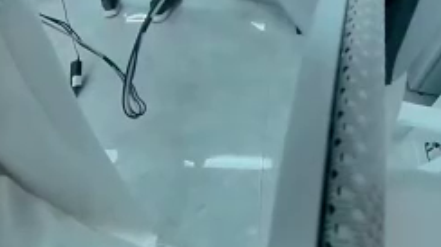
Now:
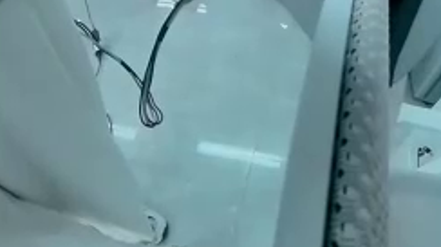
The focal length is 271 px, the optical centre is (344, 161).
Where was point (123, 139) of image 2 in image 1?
[122, 174]
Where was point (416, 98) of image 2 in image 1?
[412, 93]
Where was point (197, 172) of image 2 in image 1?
[208, 197]
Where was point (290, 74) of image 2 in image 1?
[283, 82]
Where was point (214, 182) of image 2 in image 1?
[227, 206]
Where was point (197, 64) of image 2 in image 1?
[185, 82]
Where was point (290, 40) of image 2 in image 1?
[276, 45]
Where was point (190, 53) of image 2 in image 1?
[176, 71]
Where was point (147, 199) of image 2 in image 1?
[160, 234]
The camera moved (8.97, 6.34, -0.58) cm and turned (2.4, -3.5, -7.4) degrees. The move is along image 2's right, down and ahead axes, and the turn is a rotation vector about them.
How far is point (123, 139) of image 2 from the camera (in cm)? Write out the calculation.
Match in image 1: (122, 174)
Lens distortion: too large to triangulate
Depth: about 83.0 cm
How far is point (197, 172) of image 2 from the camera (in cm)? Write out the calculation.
Match in image 1: (208, 197)
Lens distortion: too large to triangulate
Depth: about 86.0 cm
